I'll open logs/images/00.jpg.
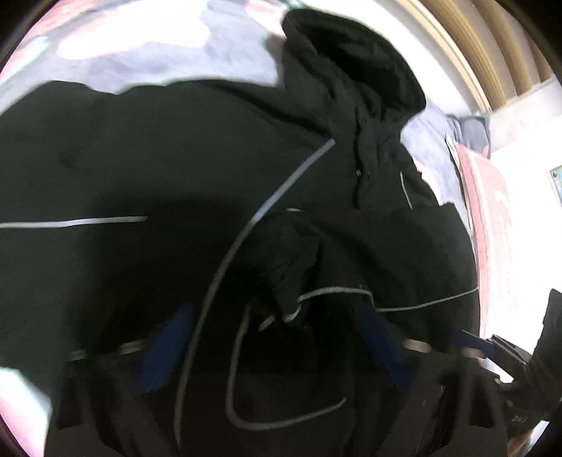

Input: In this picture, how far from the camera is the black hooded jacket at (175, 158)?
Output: 12.0 cm
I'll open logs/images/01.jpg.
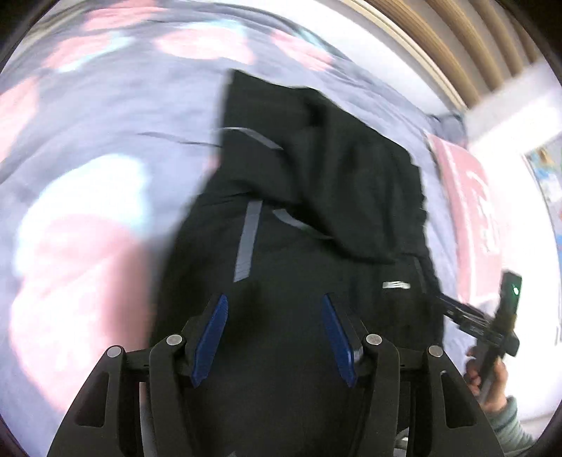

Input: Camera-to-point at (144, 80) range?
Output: 25.6 cm
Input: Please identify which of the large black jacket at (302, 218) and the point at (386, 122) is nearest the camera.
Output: the large black jacket at (302, 218)
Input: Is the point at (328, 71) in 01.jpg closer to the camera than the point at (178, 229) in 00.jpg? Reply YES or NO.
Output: NO
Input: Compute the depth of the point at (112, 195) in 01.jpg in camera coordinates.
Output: 20.1 cm
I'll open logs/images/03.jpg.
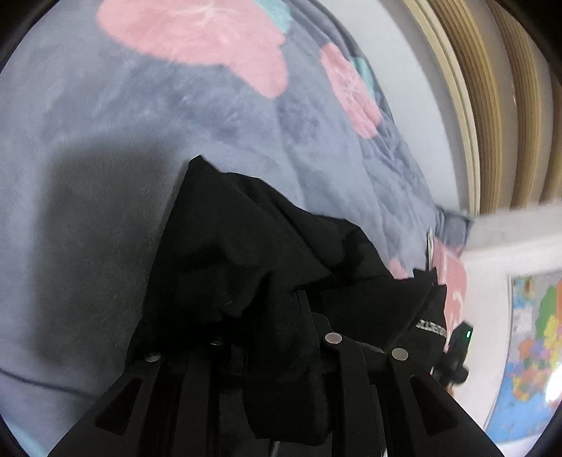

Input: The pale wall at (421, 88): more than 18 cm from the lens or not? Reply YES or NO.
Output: YES
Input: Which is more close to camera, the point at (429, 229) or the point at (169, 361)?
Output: the point at (169, 361)
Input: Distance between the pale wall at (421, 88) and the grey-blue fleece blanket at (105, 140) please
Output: 66.4 cm
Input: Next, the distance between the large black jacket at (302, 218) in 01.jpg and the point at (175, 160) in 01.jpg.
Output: 18.7 cm
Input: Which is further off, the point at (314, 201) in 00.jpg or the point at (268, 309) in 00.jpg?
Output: the point at (314, 201) in 00.jpg
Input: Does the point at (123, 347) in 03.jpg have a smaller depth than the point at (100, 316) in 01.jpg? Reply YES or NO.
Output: YES
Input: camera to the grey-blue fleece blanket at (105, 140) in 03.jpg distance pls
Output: 8.2 cm
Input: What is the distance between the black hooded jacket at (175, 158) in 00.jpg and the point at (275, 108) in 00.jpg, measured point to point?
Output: 9.6 cm
